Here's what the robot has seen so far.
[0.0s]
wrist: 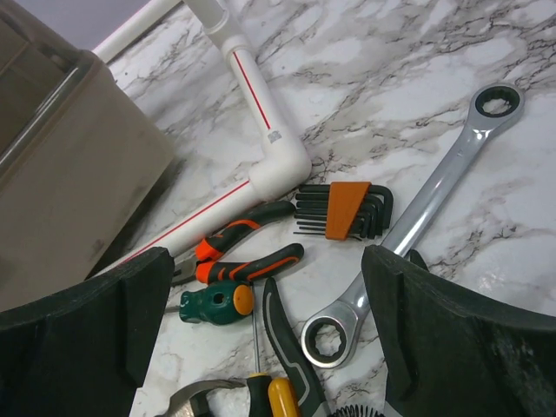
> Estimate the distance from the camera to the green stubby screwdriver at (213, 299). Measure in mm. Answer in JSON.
{"answer_mm": 248}
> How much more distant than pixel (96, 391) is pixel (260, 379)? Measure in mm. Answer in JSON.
{"answer_mm": 142}
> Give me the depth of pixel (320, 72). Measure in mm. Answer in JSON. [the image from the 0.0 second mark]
{"answer_mm": 327}
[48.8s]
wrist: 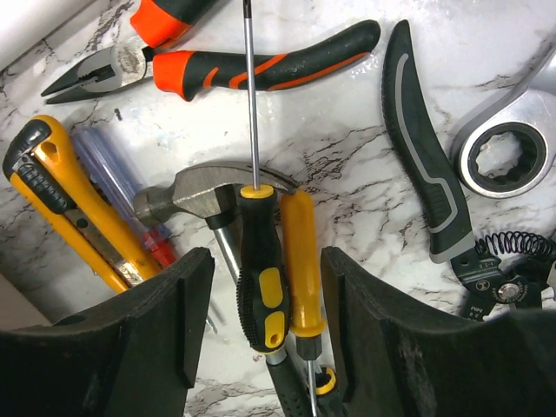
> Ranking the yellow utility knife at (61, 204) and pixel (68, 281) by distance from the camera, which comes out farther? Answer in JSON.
{"answer": "pixel (68, 281)"}
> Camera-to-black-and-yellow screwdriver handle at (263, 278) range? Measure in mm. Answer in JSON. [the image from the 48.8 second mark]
{"answer_mm": 148}
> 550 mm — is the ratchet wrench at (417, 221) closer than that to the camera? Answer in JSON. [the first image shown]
{"answer": true}
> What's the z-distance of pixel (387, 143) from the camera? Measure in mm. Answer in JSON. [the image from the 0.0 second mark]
{"answer_mm": 267}
